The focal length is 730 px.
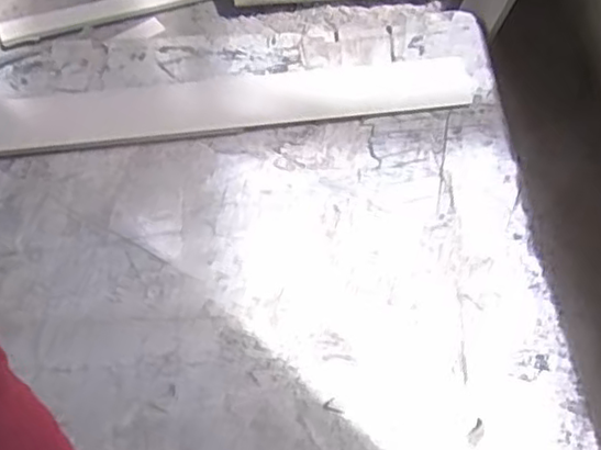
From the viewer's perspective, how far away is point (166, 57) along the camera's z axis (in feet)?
2.54

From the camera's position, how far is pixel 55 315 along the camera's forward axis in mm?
646

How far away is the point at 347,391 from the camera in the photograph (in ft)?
1.98

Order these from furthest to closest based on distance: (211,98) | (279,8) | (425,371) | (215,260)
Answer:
(279,8), (211,98), (215,260), (425,371)

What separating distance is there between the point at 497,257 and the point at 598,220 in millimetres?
115

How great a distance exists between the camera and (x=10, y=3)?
879 mm

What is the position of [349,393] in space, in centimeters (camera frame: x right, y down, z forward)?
(4.0, 13.7, 60.3)

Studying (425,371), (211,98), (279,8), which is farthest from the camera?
(279,8)

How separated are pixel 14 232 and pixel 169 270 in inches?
6.22

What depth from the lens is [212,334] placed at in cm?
63.5

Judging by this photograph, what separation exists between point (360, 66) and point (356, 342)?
0.957ft

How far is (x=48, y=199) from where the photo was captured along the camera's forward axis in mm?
709

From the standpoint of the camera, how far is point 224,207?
0.70 meters

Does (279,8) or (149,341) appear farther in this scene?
(279,8)

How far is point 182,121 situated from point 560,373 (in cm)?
41.5

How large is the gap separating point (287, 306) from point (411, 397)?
0.13 meters

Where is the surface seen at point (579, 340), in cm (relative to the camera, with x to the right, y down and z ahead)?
(24.3, 10.0, 64.5)

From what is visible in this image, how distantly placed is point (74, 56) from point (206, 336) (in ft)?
1.17

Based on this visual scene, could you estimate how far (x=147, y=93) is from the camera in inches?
29.47

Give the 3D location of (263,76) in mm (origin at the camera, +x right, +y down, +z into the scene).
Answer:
(-39, -157, 759)

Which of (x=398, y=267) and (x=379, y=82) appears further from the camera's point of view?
(x=379, y=82)

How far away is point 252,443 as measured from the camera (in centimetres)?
58.7

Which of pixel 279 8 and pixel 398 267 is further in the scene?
pixel 279 8
